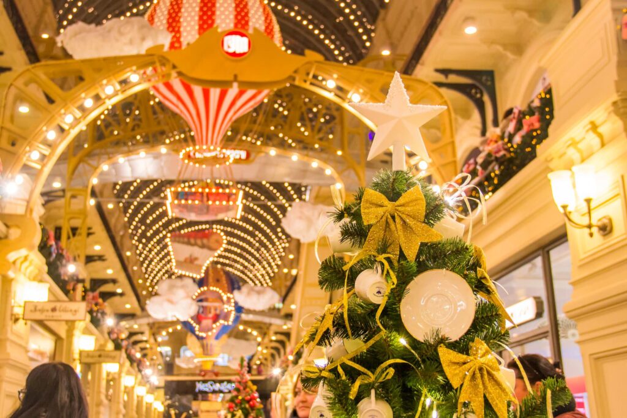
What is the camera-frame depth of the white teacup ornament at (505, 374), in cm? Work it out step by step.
Edge pixels: (493, 352), (514, 388)
Physical span across the view ~ 12.3 cm
Apparent span = sqrt((514 - 493)**2 + (388 - 352)**2) = 42 px
Focal length ~ 770 px
Distance from the camera = focal length * physical span / apparent span = 770 * 12.3 / 42 = 225.5 cm
